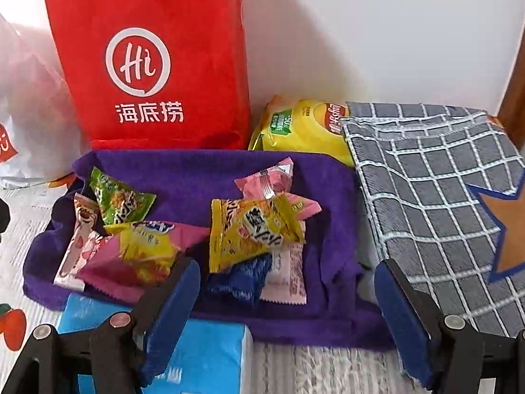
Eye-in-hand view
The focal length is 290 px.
What gripper opening do I need for the yellow snack bag at column 248, row 228?
Options: 0.051 m | 0.090 m
Answer:
0.051 m
Say which is more distant from the camera: the grey checked fabric box or the yellow snack bag at column 248, row 228.
Options: the yellow snack bag | the grey checked fabric box
Answer:
the grey checked fabric box
The blue pack at column 201, row 393 is how far from the camera?
Options: 0.142 m | 0.253 m
Answer:
0.142 m
